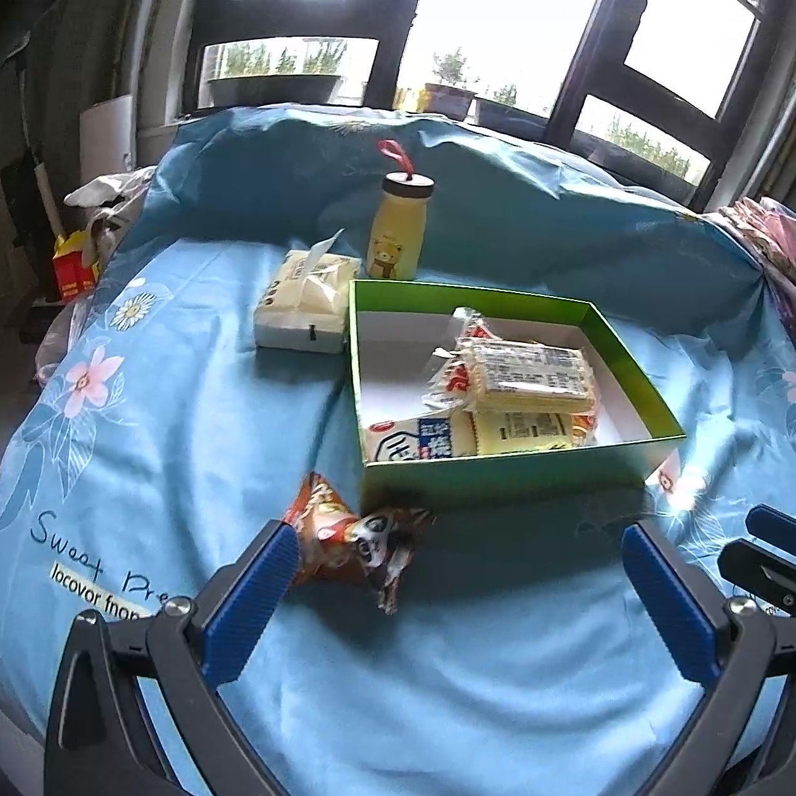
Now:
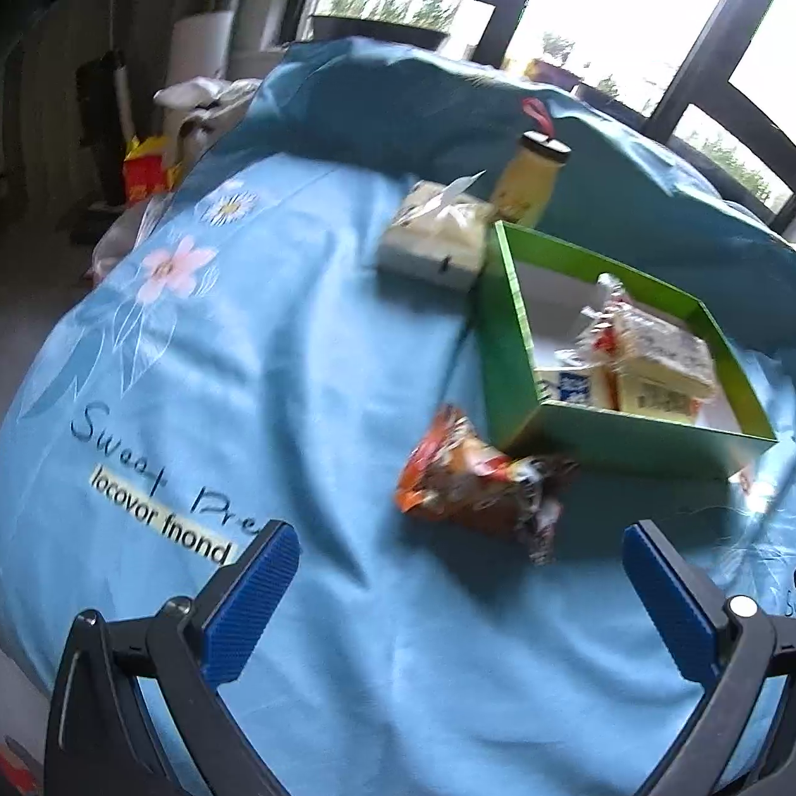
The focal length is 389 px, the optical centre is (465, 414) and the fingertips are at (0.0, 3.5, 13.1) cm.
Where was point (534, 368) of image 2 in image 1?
[372, 427]
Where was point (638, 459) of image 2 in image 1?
[511, 490]
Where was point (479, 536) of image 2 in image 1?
[351, 589]
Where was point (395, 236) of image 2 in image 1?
[263, 315]
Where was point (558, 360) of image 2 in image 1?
[423, 405]
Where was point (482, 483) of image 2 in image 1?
[323, 546]
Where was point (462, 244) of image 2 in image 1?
[322, 311]
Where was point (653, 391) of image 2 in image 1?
[516, 420]
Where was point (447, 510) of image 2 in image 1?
[307, 571]
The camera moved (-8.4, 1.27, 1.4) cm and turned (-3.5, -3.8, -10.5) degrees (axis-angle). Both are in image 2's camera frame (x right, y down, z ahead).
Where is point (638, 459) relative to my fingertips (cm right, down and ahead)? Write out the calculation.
Match in image 1: (511, 490)
Lens distortion: too large to triangulate
Depth: about 26.3 cm
Right of the camera: about 12.6 cm
Down from the camera: about 3.3 cm
Offset = (right, down, depth) - fingertips = (12.6, 3.3, 26.3) - (0.0, 3.5, 13.1) = (12.6, -0.2, 13.2) cm
If I closed now, would that point be between the fingertips? no
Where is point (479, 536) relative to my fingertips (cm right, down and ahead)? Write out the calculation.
Match in image 1: (351, 589)
Lens distortion: too large to triangulate
Depth: about 21.6 cm
Right of the camera: about 0.8 cm
Down from the camera: about 7.0 cm
Offset = (right, down, depth) - fingertips = (0.8, 7.0, 21.6) - (0.0, 3.5, 13.1) = (0.8, 3.5, 8.5) cm
If I closed now, would that point be between the fingertips? no
